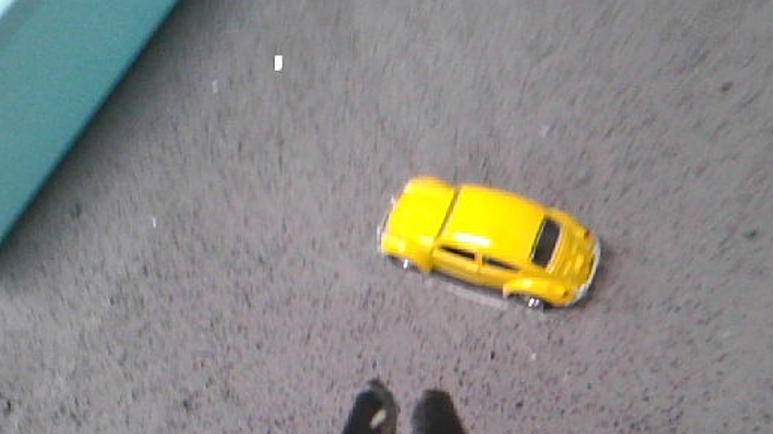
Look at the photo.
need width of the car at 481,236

1.9 inches

